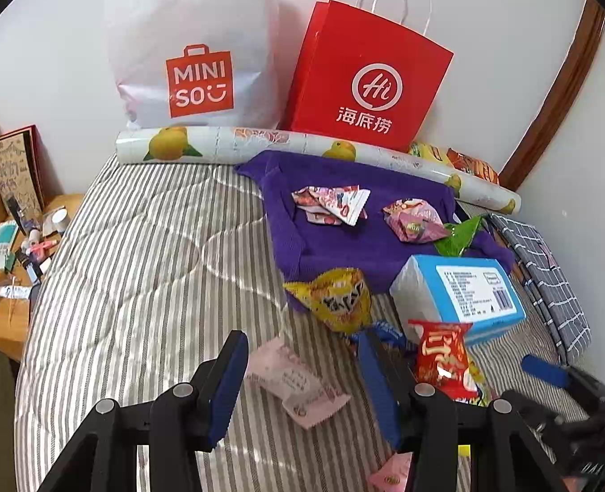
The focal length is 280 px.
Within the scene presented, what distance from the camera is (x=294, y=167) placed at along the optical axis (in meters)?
0.379

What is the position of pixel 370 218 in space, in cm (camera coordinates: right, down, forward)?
(9.3, -3.9, 36.8)

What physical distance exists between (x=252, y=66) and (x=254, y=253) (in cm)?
24.6

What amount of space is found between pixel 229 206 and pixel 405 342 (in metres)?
0.244

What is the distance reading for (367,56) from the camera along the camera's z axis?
1.083 feet

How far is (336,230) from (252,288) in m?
0.129

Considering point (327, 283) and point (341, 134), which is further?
point (341, 134)

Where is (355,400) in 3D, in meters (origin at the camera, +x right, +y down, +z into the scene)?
(0.042, 0.123, 0.192)

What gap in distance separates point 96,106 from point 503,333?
2.522 feet

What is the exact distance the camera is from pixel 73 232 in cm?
23.3

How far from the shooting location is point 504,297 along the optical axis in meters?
0.242

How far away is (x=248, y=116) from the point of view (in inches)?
14.15

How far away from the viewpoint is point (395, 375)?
0.261ft

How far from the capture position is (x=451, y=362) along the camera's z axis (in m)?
0.162

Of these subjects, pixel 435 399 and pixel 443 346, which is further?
pixel 443 346

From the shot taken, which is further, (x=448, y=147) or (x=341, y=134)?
(x=448, y=147)

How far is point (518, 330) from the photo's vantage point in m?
0.301
